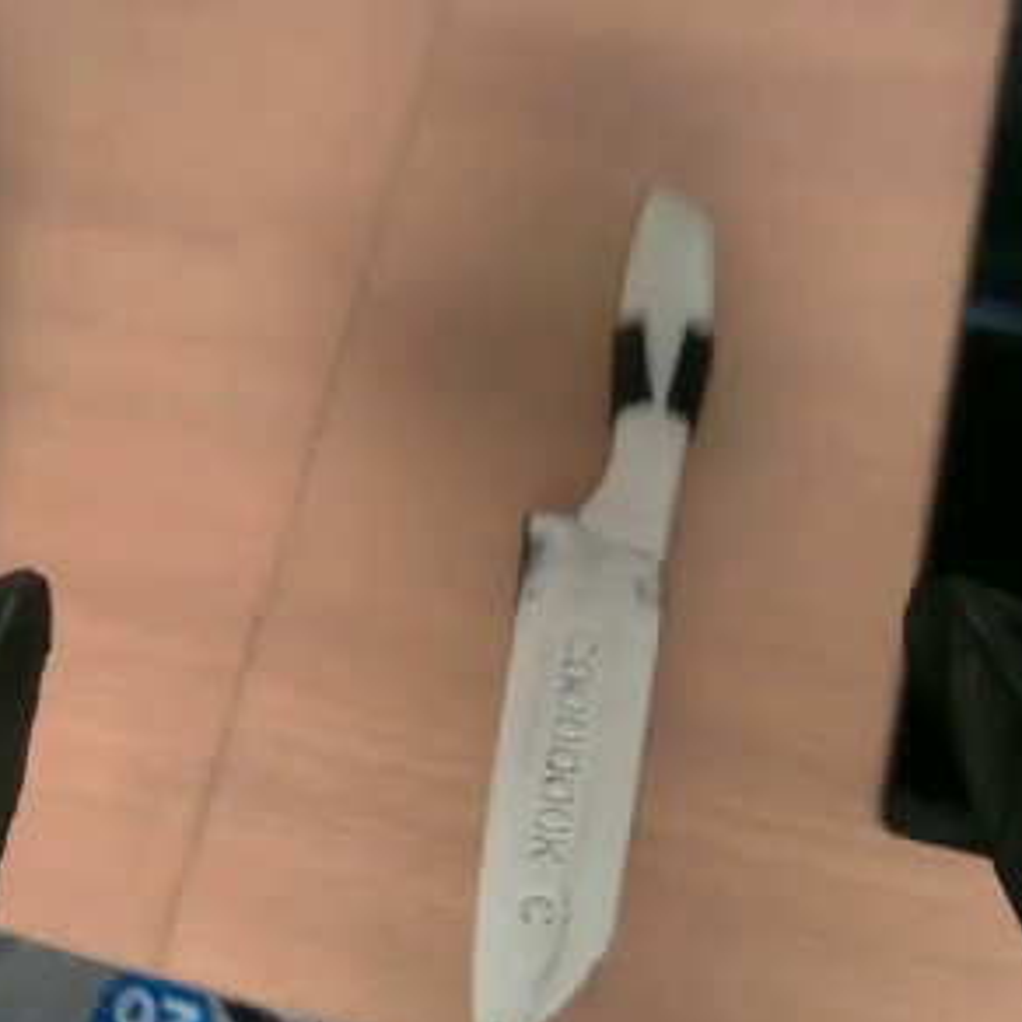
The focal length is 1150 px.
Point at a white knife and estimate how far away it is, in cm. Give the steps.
Location: (589, 600)
Opposite edges: (518, 613), (656, 636)
Span in the image = √((656 - 518)² + (636 - 613)²) = 140 px
Physical span ≈ 4.3 cm
Distance = focal length × physical span / span in the image = 1150 × 4.3 / 140 = 35.3 cm
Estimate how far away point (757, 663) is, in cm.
36.0
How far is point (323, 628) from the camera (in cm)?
37.5
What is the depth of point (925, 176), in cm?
40.1
